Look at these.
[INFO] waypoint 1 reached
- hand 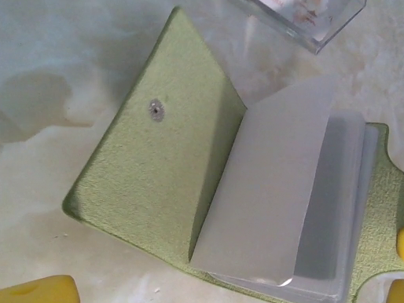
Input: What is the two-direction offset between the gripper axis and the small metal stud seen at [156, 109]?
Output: 3.1 cm left and 4.2 cm up
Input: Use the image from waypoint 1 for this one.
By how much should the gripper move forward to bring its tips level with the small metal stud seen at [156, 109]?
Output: 5.8 cm
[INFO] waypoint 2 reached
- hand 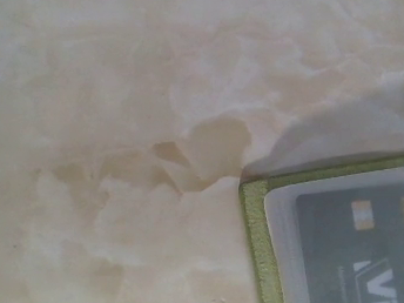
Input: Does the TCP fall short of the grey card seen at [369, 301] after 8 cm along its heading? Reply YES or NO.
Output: NO
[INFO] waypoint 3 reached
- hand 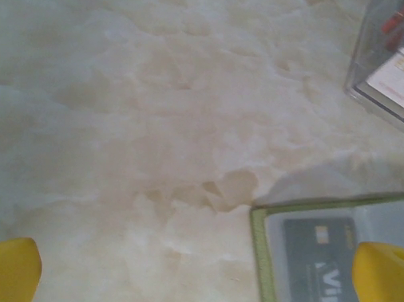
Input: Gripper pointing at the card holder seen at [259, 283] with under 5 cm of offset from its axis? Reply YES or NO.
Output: NO
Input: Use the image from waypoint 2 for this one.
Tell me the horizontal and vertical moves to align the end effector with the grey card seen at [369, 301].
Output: 6.2 cm right and 6.3 cm down
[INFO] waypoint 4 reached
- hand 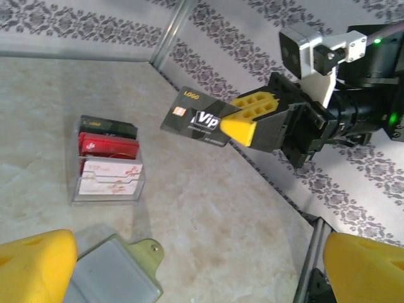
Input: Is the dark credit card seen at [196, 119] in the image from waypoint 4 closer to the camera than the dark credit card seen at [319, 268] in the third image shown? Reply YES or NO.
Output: NO
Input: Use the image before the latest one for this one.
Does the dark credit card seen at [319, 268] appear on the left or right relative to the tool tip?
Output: right
